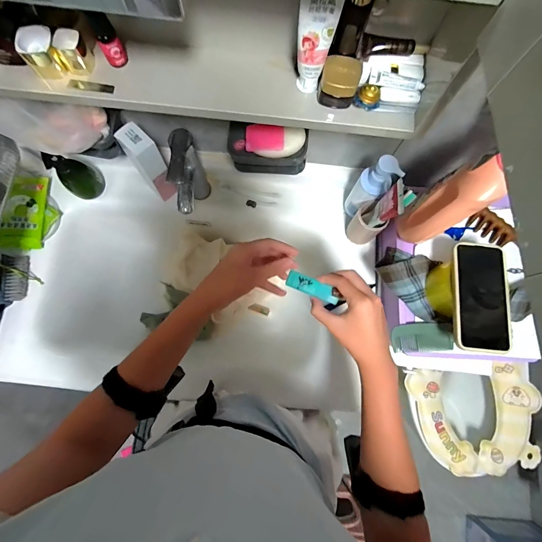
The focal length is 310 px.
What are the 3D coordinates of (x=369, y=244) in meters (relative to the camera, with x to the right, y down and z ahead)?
(0.216, -0.058, 0.674)

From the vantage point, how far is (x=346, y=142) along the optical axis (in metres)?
0.615

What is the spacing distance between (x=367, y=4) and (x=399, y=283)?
0.382 metres

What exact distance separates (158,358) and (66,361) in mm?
432

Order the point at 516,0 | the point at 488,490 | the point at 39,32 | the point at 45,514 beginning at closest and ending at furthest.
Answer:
1. the point at 45,514
2. the point at 516,0
3. the point at 39,32
4. the point at 488,490

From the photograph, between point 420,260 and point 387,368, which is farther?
point 420,260

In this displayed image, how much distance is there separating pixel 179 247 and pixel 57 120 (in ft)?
1.122

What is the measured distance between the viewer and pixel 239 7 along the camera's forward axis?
35.7cm

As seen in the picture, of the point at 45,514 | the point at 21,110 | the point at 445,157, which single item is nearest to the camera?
the point at 45,514

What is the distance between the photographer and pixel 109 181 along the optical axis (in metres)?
0.680

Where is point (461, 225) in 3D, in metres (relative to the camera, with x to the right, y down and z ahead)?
(0.357, -0.086, 0.574)

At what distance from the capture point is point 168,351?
35.6 centimetres

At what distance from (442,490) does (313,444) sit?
133.0 cm

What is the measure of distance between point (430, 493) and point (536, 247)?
162.1 cm

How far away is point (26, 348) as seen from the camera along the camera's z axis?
61.2cm

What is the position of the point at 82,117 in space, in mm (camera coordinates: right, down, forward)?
(-294, -239, 478)

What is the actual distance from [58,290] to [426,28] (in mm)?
773

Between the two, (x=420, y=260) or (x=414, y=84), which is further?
(x=420, y=260)

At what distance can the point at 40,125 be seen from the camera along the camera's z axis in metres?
0.467

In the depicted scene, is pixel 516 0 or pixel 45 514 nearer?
pixel 45 514

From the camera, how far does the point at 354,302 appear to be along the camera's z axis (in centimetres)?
37.0

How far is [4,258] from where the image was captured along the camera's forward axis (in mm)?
600

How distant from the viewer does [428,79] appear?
0.374 meters
